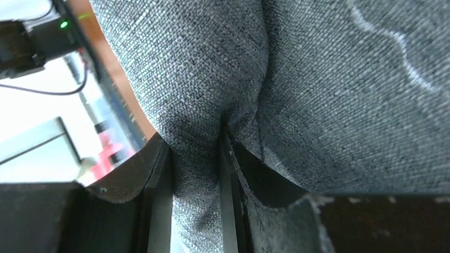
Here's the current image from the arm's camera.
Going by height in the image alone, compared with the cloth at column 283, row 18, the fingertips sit lower.
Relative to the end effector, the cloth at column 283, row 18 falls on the right.
